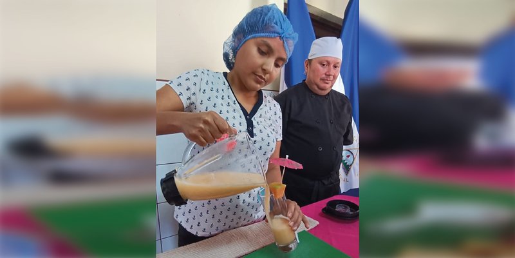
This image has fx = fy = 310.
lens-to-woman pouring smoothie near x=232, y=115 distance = 1047 mm
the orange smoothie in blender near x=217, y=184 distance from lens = 716 mm
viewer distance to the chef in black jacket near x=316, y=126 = 1719 mm
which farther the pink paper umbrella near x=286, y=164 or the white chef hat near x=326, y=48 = the white chef hat
